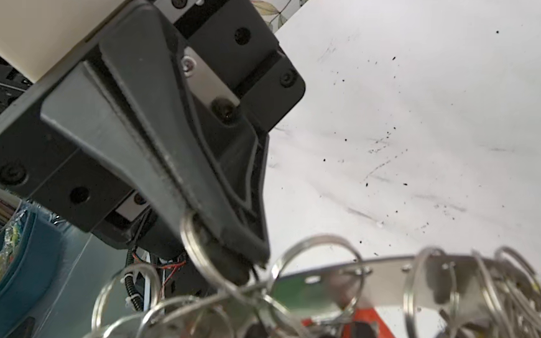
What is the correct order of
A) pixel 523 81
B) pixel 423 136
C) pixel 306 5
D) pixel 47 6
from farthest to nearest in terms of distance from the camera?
pixel 306 5, pixel 423 136, pixel 523 81, pixel 47 6

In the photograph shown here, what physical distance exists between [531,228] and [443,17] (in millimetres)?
243

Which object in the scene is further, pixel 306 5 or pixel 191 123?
pixel 306 5

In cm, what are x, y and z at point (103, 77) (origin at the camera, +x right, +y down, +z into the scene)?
(-4.9, -2.6, 12.7)

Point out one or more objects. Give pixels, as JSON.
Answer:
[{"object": "keyring", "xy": [383, 279]}]

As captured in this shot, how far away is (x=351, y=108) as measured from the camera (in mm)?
452

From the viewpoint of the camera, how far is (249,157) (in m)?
0.138

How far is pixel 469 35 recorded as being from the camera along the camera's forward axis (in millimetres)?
382

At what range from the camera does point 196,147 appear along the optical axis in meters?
0.104

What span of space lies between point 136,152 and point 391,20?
444mm

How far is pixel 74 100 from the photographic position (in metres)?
0.125

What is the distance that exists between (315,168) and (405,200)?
0.120m

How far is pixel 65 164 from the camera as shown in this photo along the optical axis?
0.148 meters

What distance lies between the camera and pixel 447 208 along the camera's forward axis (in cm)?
31.8

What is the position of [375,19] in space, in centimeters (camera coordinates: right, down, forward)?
(13.4, -17.9, 50.1)

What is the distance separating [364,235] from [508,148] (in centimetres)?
13.3

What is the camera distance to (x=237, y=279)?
0.096 meters

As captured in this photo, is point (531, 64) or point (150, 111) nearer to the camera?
point (150, 111)
